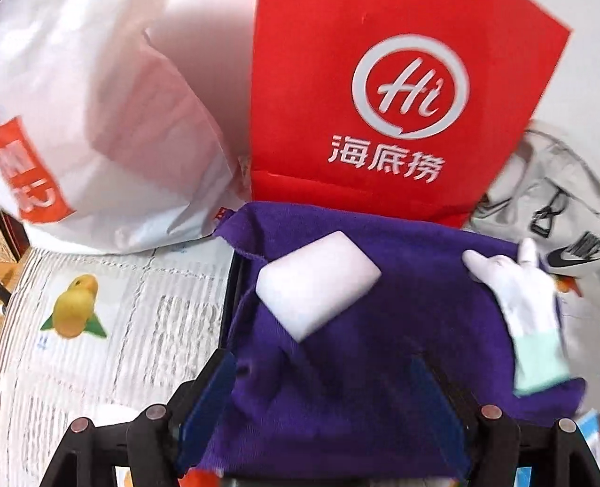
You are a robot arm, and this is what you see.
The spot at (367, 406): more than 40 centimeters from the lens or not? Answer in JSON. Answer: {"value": false}
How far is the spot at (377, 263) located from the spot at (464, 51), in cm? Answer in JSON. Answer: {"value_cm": 20.1}
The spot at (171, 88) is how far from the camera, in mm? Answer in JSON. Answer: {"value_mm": 166}
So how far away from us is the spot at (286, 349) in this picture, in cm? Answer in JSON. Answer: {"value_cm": 19.6}
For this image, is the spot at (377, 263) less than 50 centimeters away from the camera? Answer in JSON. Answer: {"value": true}
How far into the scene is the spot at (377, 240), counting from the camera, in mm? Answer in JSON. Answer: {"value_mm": 264}
